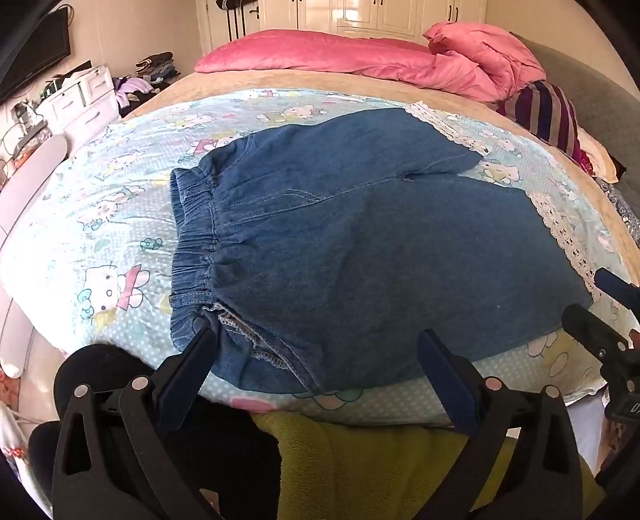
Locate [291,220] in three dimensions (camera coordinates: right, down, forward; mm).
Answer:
(-23, -38, 211)

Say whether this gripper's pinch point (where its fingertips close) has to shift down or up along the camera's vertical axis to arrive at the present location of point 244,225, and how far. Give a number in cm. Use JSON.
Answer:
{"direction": "up", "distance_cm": 6.8}

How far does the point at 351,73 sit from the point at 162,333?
37.82 inches

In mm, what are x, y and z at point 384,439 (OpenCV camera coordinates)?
(45, 118, 130)

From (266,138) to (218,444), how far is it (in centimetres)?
33.7

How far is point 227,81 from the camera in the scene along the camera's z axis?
0.675m

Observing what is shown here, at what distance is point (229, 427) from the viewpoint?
0.137m

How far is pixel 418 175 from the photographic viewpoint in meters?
0.269

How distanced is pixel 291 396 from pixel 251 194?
7.26 inches

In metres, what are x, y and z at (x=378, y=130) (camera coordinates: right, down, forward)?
(0.098, -0.215, 0.348)

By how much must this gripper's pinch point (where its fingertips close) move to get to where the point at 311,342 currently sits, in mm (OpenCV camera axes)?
(-4, 14, 17)

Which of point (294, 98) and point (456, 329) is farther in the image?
point (294, 98)

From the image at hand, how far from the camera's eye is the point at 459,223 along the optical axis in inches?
8.62

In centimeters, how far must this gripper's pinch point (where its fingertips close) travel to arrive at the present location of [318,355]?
2.6

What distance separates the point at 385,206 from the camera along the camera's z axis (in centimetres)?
22.7

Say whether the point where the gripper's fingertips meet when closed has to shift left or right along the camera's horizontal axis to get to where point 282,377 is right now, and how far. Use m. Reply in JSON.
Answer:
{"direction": "left", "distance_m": 0.022}

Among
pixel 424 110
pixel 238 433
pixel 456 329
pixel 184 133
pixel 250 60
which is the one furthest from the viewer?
pixel 250 60

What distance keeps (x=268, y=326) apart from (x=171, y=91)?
3.685 ft

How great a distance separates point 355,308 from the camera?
16.6 cm

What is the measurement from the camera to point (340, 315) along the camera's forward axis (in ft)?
0.531

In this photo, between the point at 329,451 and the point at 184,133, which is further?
the point at 184,133

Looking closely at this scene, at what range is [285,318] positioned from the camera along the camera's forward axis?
0.496 feet

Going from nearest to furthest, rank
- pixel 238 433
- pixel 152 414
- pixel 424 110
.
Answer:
1. pixel 152 414
2. pixel 238 433
3. pixel 424 110

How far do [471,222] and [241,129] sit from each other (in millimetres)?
383

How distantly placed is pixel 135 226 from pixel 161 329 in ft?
0.479

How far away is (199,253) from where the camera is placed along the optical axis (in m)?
0.182

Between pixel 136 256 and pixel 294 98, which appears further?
pixel 294 98
